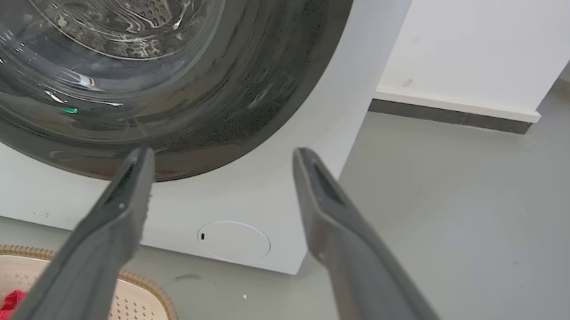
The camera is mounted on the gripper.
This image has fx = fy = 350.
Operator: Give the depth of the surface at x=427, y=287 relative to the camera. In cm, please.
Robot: 66.5
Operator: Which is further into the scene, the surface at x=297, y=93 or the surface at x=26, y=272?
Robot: surface at x=26, y=272
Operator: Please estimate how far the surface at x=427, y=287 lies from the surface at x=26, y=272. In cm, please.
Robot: 63.5
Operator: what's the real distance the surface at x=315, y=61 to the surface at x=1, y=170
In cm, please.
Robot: 49.8
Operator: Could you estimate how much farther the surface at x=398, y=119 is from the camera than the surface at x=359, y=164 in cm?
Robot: 18.6
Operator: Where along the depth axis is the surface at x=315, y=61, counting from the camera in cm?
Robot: 29.5
